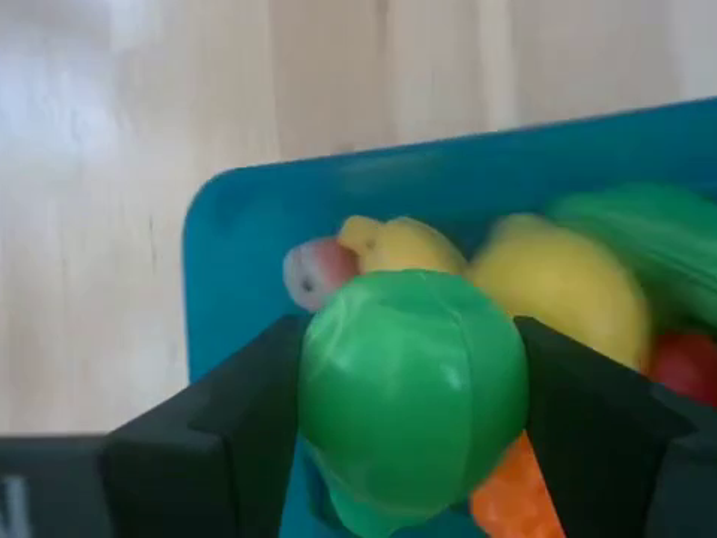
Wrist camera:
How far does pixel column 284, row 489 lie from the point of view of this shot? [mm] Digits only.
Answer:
91
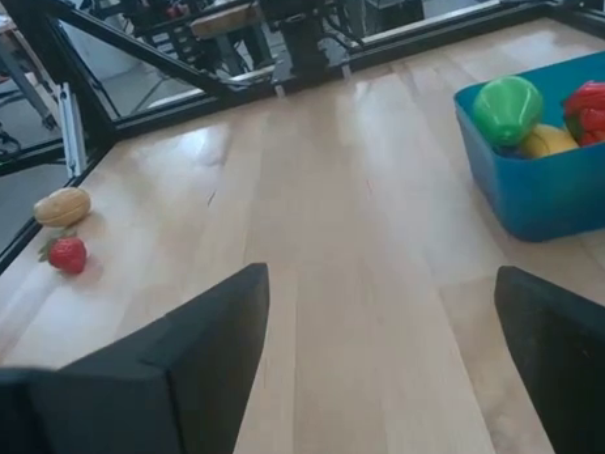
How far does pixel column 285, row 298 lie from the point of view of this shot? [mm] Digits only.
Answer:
306
